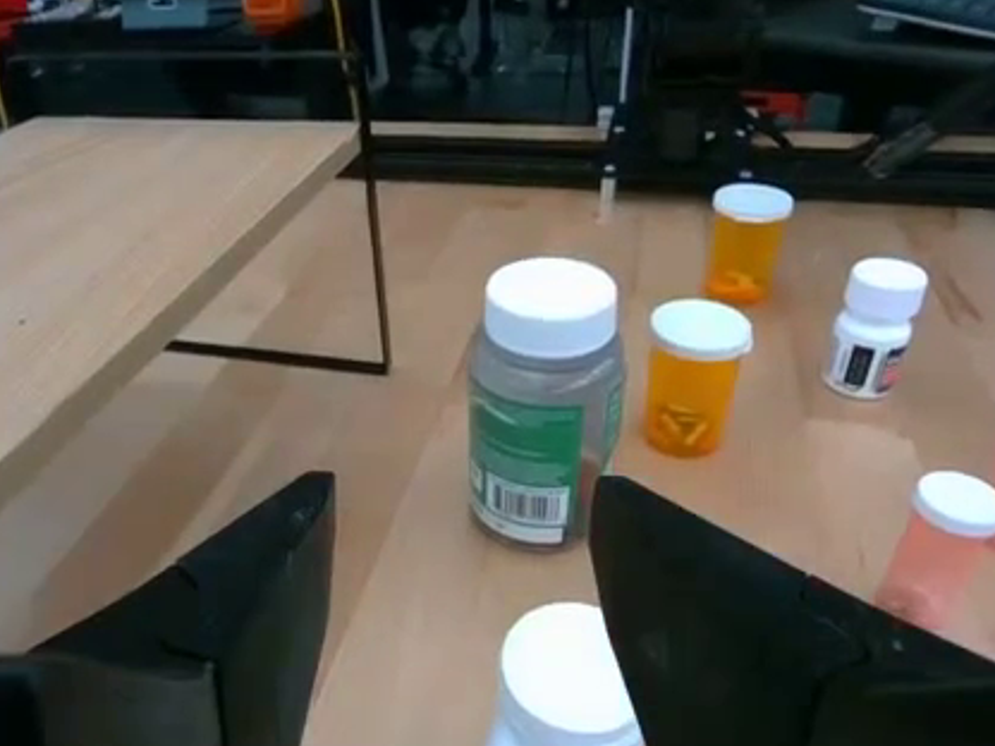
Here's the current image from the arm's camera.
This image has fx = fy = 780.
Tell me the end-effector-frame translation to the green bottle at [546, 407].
4.8 cm right / 5.7 cm down / 18.5 cm forward.
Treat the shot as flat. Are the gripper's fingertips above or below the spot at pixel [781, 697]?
Above.
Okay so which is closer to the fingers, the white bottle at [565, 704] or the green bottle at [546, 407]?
The white bottle.
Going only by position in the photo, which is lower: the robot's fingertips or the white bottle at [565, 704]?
The white bottle at [565, 704].
